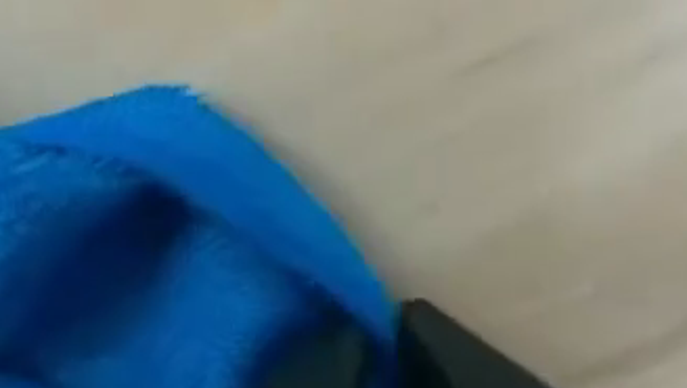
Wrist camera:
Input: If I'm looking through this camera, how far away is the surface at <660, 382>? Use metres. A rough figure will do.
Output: Around 0.09 metres.
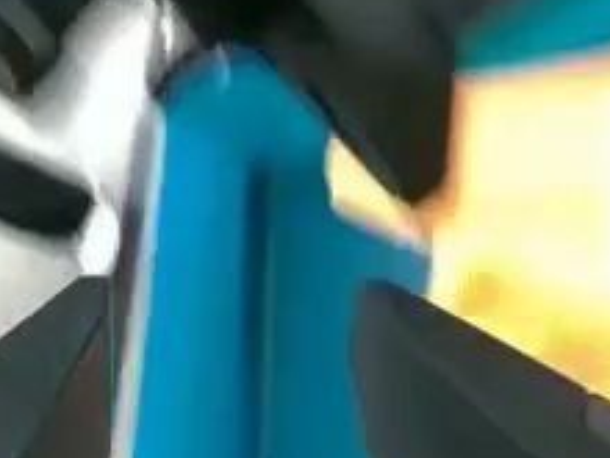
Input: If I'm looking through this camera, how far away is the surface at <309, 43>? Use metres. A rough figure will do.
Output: Around 0.20 metres.
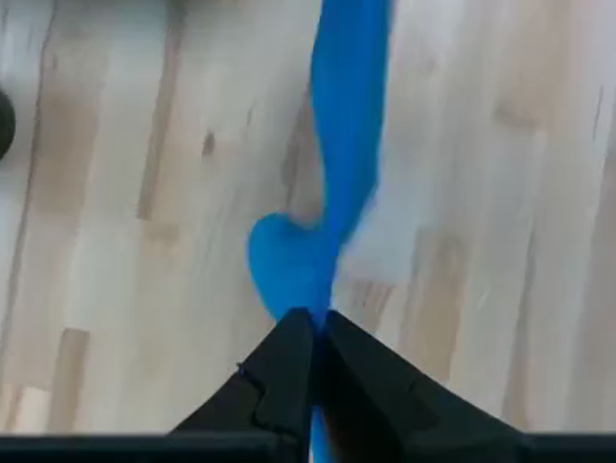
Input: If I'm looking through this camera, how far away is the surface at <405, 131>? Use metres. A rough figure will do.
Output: Around 0.40 metres.
